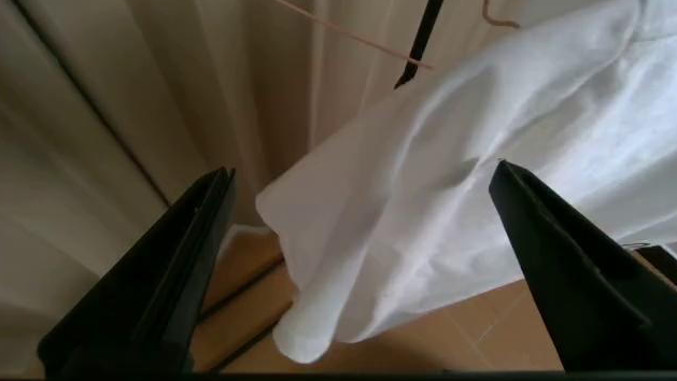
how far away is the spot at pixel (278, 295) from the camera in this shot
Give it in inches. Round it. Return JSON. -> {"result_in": 48}
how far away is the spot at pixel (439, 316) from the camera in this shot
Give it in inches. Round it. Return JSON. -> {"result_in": 49}
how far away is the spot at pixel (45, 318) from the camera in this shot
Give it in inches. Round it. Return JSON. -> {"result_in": 34}
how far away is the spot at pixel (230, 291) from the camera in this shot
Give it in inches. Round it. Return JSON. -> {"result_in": 48}
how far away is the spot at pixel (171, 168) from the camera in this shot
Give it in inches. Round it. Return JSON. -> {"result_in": 31}
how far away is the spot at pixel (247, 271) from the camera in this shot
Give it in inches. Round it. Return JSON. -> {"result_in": 50}
